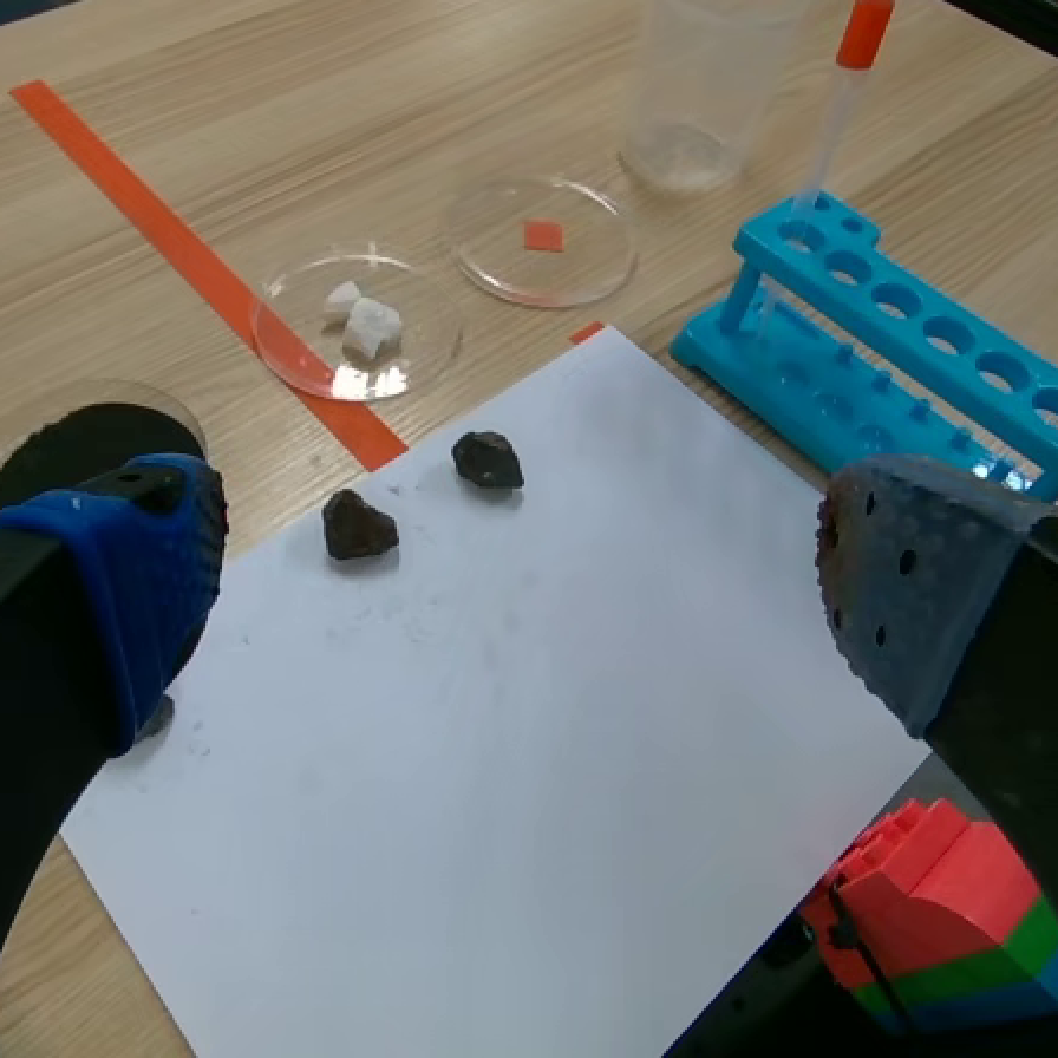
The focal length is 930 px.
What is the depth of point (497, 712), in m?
0.31
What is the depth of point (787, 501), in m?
0.37
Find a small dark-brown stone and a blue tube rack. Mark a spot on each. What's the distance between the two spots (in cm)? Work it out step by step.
Small dark-brown stone: pixel (360, 532), depth ~ 33.4 cm
Blue tube rack: pixel (839, 407), depth ~ 38.7 cm
Offset in the image plane ~ 20.2 cm
Depth offset = 38.7 - 33.4 = 5.3 cm
Total distance = sqrt(offset in the image plane**2 + depth offset**2) = sqrt(20.2**2 + 5.3**2) = 20.9 cm
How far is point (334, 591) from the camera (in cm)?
33.7
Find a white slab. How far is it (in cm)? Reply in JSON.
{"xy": [487, 797], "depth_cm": 29.7}
